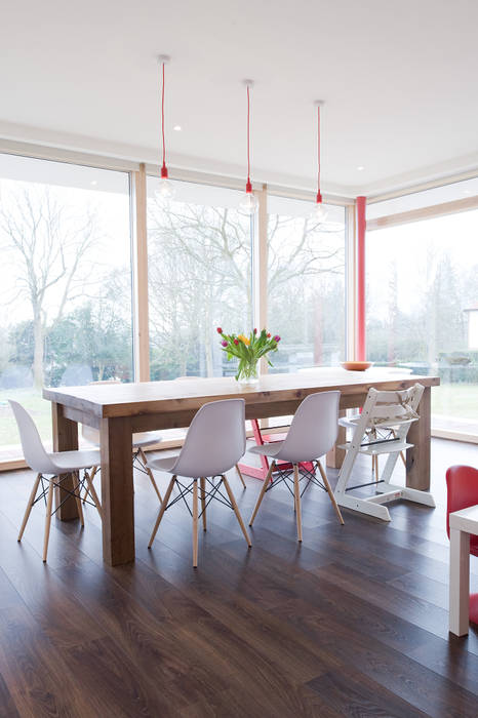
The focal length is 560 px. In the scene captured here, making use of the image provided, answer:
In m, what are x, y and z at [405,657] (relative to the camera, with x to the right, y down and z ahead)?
(0.58, 1.04, 1.94)

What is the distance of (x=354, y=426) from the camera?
3.74 meters

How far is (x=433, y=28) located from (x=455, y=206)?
9.99 ft

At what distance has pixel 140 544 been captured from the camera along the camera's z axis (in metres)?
3.05

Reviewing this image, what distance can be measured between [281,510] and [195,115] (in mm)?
3063

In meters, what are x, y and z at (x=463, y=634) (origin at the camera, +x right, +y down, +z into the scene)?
(0.83, 1.02, 2.07)

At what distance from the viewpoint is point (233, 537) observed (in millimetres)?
3125

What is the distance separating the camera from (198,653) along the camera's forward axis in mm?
1987

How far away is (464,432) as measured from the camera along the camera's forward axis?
5.87 meters

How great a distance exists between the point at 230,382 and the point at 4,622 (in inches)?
82.3

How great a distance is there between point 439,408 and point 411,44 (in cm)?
390

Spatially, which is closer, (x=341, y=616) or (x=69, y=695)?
(x=69, y=695)

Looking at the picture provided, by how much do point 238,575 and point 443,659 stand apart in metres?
1.00

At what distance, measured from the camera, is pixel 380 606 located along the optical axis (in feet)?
7.56

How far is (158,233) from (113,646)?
4.17 m

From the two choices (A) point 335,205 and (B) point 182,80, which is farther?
(A) point 335,205

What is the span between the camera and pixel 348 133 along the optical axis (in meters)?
4.84

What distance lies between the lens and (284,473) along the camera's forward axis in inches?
169

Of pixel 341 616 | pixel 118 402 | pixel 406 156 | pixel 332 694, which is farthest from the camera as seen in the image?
pixel 406 156

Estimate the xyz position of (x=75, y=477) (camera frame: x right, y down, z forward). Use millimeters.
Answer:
(-917, 664, 3119)

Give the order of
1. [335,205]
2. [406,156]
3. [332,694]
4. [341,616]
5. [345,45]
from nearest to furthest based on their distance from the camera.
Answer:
1. [332,694]
2. [341,616]
3. [345,45]
4. [406,156]
5. [335,205]

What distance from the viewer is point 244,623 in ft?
7.20

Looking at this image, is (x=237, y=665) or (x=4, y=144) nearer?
(x=237, y=665)
